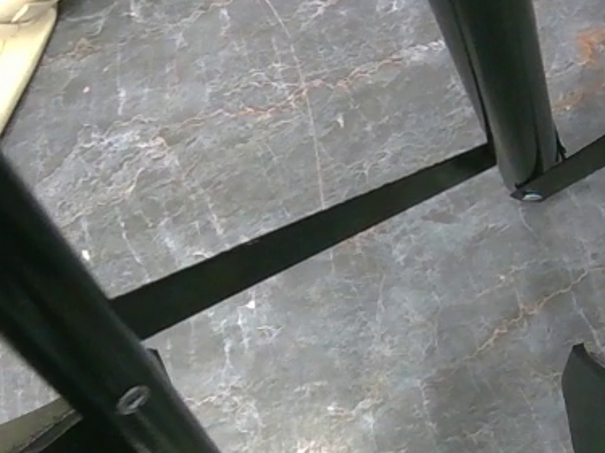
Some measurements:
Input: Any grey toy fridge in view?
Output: No
